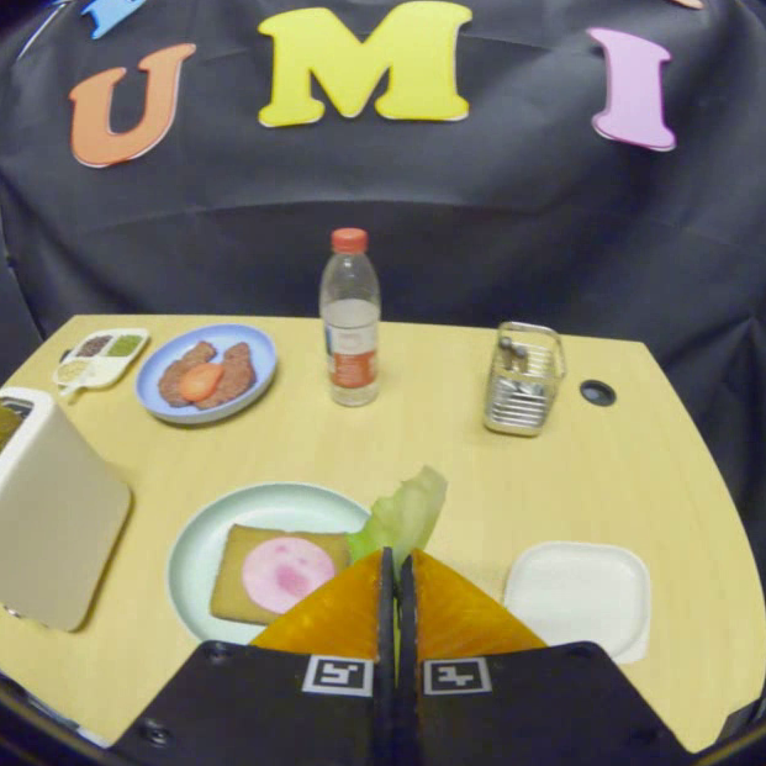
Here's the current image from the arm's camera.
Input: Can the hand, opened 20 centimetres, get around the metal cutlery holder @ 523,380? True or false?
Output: true
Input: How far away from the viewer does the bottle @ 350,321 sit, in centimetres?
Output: 39.5 centimetres
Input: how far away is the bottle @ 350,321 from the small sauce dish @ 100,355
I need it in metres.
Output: 0.473 metres
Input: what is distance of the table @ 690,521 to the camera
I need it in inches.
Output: 12.8 inches
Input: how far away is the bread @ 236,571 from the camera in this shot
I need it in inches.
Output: 10.6 inches
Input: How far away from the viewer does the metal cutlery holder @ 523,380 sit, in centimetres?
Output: 40.3 centimetres
